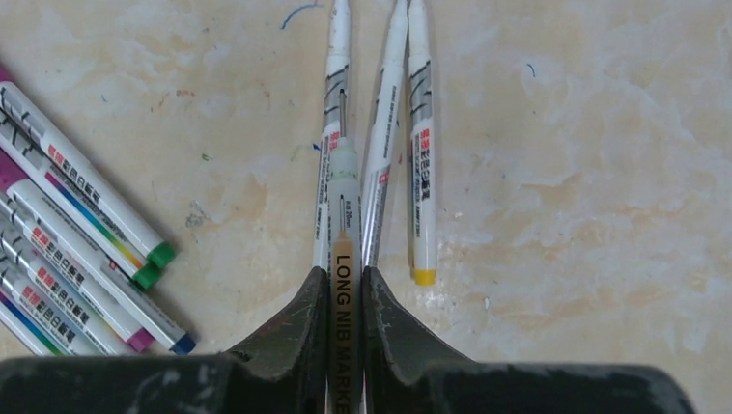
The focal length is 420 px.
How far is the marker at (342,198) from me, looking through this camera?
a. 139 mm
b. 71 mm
a
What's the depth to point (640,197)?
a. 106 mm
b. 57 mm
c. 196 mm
c
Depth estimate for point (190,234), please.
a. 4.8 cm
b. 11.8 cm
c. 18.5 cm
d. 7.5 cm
c
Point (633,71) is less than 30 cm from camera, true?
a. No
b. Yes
b
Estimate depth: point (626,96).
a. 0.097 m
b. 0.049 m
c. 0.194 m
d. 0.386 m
c
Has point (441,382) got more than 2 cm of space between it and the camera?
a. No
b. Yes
b
